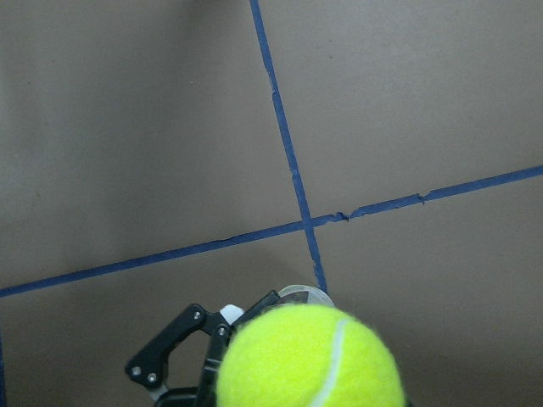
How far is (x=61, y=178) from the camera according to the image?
1.627ft

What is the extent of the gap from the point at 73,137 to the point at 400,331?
17.92 inches

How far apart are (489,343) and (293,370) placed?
35.2 centimetres

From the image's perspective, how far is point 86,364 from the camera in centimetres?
45.9

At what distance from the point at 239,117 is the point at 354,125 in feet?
0.447

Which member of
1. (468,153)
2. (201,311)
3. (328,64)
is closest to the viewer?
(201,311)

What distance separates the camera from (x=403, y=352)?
16.25 inches

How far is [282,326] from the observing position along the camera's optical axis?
0.153 metres

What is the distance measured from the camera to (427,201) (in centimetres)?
43.0

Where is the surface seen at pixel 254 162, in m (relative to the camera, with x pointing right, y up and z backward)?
(-0.022, 0.047, -0.463)

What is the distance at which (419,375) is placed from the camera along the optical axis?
1.337ft

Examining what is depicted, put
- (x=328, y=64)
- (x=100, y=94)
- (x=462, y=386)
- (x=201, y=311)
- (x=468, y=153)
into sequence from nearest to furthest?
(x=201, y=311)
(x=462, y=386)
(x=468, y=153)
(x=328, y=64)
(x=100, y=94)

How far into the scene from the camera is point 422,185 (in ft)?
1.421

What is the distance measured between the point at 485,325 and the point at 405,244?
11.4 cm

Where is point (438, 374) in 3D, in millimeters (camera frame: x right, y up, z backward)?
(171, -178, -405)

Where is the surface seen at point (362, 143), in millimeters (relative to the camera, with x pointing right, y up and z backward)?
(103, 67, -449)

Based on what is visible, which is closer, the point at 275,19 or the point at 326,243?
the point at 326,243

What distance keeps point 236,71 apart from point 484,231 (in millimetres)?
338

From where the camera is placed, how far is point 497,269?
411mm

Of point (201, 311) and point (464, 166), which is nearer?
point (201, 311)

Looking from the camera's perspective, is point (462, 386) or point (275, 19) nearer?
point (462, 386)

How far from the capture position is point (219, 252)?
0.455 metres

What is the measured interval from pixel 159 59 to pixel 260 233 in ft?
0.844
